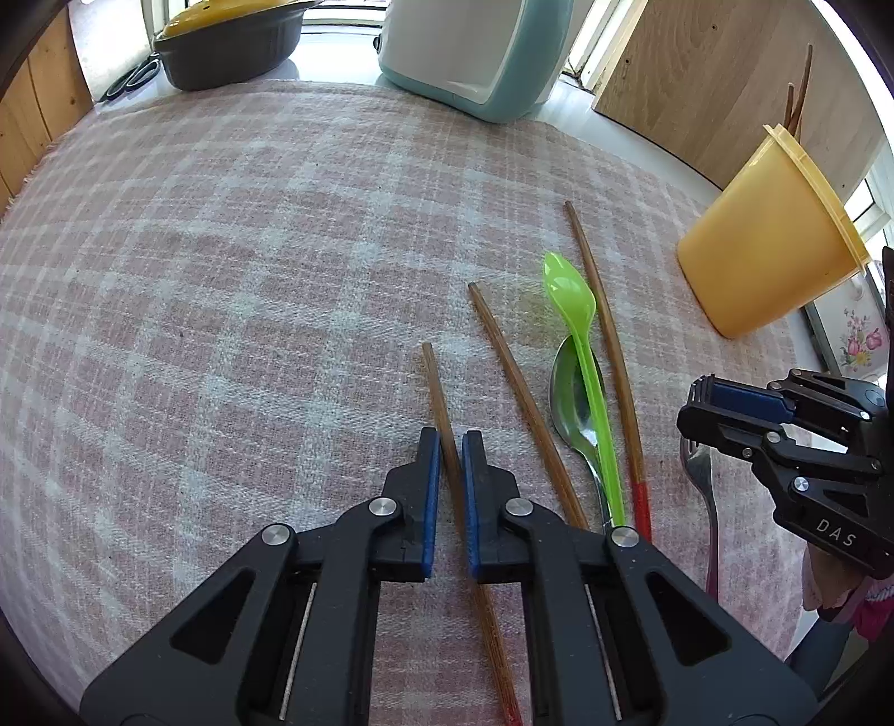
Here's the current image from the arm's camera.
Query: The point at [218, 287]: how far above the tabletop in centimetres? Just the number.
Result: 0
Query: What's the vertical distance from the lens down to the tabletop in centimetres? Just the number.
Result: 13
